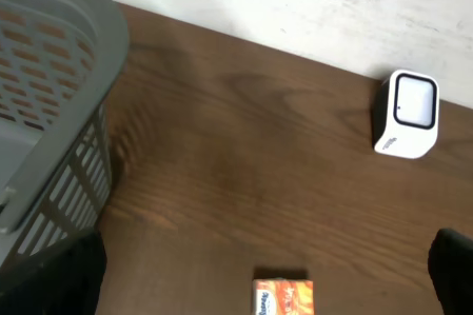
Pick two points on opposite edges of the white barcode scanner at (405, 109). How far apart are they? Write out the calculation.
Actual size ~ 14.0 cm
Opposite edges: (403, 157), (407, 70)
Size in the image = sqrt((407 - 403)**2 + (157 - 70)**2) = 87 px
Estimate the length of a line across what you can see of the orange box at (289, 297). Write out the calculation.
Actual size ~ 7.0 cm
Opposite edges: (255, 297), (312, 297)
Size in the image = 312 - 255 = 57 px
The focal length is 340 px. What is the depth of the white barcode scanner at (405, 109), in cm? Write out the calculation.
Depth = focal length * actual size / size in the image = 340 * 14.0 / 87 = 54.7 cm
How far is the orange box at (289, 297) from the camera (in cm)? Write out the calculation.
Depth = focal length * actual size / size in the image = 340 * 7.0 / 57 = 41.8 cm
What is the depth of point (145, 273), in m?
0.415
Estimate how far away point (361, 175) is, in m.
0.542
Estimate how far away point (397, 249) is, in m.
0.495
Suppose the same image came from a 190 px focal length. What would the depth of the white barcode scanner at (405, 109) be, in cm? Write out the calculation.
Depth = focal length * actual size / size in the image = 190 * 14.0 / 87 = 30.6 cm
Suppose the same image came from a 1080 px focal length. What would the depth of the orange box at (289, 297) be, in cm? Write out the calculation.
Depth = focal length * actual size / size in the image = 1080 * 7.0 / 57 = 132.6 cm
